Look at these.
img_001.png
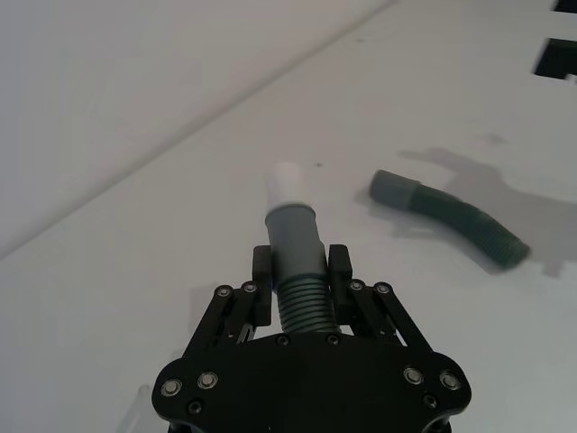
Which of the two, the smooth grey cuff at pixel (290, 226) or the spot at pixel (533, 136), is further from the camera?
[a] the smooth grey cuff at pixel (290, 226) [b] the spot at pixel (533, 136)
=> [b] the spot at pixel (533, 136)
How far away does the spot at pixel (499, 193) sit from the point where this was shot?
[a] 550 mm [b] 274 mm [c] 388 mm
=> [b] 274 mm
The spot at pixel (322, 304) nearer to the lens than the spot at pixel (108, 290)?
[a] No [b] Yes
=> [b] Yes
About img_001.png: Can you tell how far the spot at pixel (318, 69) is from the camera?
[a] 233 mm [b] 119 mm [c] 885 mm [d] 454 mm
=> [d] 454 mm
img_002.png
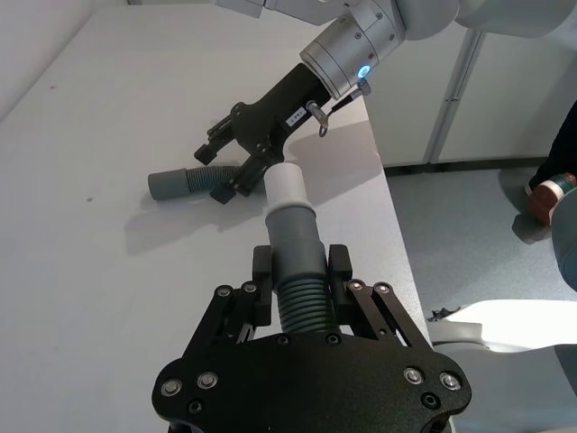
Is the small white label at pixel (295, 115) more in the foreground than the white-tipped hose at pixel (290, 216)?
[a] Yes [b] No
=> [b] No
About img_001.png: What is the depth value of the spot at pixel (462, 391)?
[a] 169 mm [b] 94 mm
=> [b] 94 mm
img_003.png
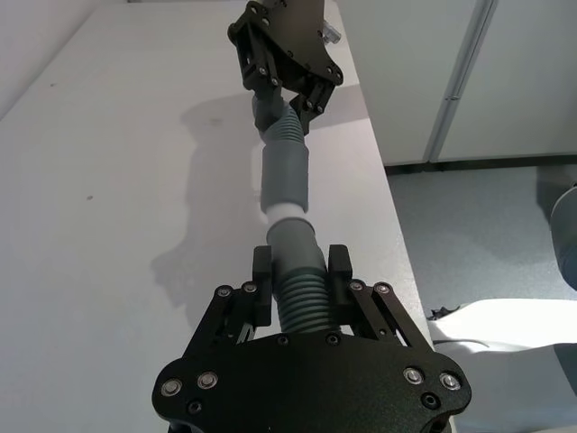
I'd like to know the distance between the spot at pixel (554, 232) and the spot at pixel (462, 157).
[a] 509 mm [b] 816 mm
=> [b] 816 mm
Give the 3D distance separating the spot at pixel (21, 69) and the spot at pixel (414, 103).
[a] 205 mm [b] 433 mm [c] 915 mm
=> [c] 915 mm
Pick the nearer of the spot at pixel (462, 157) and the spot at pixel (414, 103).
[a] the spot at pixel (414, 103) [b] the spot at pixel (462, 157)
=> [a] the spot at pixel (414, 103)
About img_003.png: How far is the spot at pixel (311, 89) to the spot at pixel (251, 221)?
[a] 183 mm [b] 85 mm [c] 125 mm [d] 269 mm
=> [c] 125 mm
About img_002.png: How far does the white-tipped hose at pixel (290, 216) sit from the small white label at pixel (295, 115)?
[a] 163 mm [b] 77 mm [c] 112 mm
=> [a] 163 mm
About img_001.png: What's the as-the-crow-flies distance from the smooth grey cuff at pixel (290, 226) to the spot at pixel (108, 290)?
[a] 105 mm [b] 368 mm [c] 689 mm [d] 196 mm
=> [d] 196 mm
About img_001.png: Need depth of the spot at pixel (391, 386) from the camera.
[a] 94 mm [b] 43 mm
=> [a] 94 mm
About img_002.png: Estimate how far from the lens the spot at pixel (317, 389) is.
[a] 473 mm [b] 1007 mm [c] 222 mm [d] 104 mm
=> [d] 104 mm
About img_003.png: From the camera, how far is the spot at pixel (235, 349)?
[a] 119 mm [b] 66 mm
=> [a] 119 mm
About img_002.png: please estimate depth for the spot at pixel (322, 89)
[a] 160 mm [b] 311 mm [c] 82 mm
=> [b] 311 mm
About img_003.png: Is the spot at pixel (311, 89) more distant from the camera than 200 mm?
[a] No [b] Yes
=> [b] Yes
